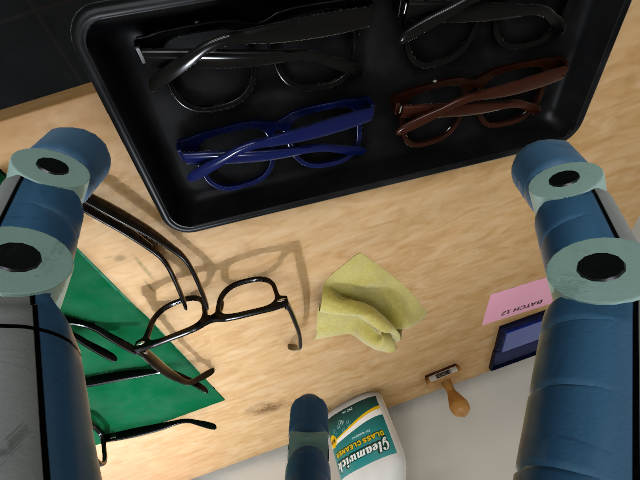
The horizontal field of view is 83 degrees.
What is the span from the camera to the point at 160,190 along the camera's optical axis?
0.826ft

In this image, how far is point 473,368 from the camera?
65.1 cm

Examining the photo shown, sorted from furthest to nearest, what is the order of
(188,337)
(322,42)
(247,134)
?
1. (188,337)
2. (247,134)
3. (322,42)

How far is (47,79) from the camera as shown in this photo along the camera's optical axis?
0.842m

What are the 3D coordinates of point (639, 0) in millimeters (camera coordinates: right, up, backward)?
(245, 183, -278)

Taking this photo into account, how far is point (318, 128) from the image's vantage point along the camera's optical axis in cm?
24.3

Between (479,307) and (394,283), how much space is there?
0.560 feet

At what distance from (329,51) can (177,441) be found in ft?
1.875

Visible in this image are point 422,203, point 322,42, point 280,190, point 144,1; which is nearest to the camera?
point 144,1

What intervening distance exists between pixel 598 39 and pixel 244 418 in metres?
0.601

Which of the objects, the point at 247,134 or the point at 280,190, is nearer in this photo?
the point at 247,134

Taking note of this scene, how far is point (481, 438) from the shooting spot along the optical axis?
623 millimetres

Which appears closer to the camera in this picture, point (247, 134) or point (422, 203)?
point (247, 134)

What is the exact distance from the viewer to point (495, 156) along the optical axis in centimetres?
30.5

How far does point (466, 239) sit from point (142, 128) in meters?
0.339

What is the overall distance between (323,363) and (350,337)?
6.2 centimetres

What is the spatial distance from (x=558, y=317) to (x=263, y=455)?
2.422 feet

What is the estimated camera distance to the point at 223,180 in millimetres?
284

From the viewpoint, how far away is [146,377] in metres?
0.424

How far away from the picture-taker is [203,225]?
0.276 metres

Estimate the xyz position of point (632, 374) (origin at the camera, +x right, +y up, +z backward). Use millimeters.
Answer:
(44, -19, -52)

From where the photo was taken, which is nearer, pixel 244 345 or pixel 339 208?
pixel 339 208

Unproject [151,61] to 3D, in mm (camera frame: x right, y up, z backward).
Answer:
(-94, 100, -203)
